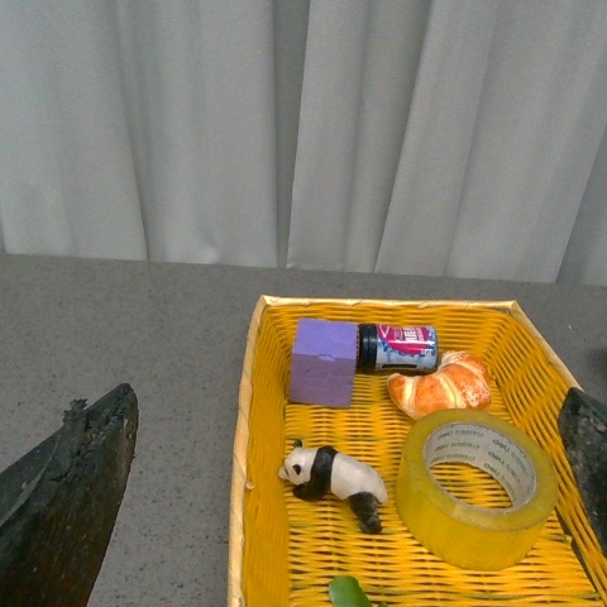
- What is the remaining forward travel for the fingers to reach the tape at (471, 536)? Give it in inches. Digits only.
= 5.4
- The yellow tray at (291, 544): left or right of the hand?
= left
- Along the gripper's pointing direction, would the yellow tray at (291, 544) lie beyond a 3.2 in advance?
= yes
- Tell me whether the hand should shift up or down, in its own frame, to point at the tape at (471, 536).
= down
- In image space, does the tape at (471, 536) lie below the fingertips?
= yes
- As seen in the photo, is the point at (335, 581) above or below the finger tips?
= below
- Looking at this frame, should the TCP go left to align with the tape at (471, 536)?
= no
